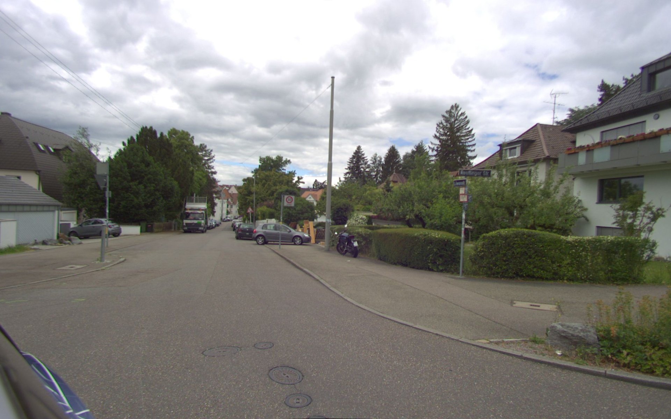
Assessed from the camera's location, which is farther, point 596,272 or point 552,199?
point 552,199

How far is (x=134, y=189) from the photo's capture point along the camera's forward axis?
32127mm

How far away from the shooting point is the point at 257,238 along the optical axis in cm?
2416

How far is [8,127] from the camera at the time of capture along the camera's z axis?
1270 inches

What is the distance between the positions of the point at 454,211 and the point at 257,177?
5815cm

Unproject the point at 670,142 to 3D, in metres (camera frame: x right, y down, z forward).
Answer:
(14.89, -2.81, 15.24)

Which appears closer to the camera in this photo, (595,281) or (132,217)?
(595,281)

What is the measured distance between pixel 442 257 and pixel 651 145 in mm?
13305

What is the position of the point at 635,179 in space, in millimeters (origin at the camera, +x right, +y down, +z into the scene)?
(19292, -1752, 22062)

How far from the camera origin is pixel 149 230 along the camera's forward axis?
34.3m

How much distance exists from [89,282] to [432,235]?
29.6 ft

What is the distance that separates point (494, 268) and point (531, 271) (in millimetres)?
965

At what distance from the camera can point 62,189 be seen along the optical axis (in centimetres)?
3444

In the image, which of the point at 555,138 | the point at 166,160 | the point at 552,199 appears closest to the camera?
the point at 552,199

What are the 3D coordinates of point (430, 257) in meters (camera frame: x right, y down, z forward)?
(3.07, 1.47, 10.68)

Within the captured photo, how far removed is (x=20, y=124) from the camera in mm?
33714

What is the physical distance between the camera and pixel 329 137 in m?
18.3

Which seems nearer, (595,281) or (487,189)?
(595,281)

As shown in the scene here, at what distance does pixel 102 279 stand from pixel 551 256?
1082 cm

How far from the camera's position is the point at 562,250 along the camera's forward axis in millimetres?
8784

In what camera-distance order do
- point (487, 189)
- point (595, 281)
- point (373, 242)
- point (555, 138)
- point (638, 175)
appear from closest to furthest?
1. point (595, 281)
2. point (487, 189)
3. point (373, 242)
4. point (638, 175)
5. point (555, 138)

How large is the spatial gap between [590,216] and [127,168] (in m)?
37.6

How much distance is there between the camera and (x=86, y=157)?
31.9 metres
